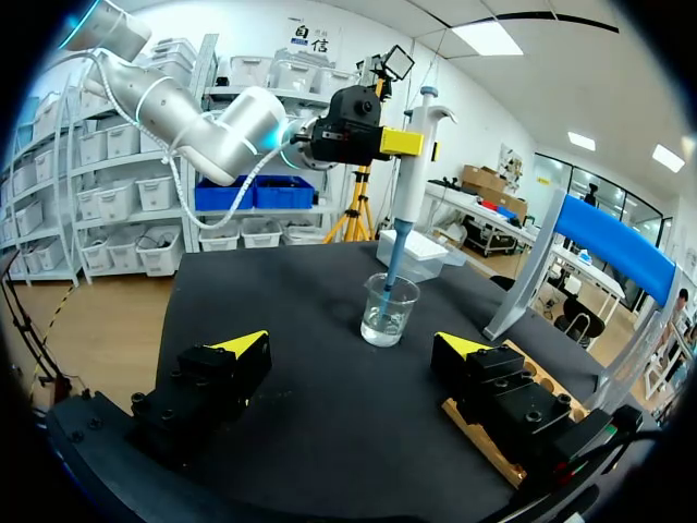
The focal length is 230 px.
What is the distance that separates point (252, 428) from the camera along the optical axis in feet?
0.507

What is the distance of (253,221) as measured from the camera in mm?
1818

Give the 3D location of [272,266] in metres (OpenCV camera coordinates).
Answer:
(-0.156, 0.022, 0.426)

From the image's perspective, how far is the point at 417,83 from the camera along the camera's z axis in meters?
2.057

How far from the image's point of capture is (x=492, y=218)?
5.527 feet

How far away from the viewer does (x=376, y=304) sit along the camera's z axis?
0.877ft

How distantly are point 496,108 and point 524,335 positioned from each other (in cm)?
422.4

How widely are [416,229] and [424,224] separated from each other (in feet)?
0.404

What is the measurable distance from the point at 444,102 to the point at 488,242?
2032 millimetres

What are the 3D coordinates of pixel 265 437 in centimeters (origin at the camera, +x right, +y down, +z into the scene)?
(-8.1, 16.8, 15.0)

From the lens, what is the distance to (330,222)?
2174 millimetres

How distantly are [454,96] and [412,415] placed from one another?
3.448 metres

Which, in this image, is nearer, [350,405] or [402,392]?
[350,405]

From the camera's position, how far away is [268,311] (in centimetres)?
31.4

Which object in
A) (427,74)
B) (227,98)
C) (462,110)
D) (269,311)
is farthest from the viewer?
(462,110)

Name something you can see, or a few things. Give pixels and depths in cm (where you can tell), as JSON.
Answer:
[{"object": "beaker", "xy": [389, 311]}, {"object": "pipette", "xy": [411, 191], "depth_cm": 21.4}]

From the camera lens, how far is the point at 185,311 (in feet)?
0.865

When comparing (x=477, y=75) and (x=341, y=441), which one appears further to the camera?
(x=477, y=75)
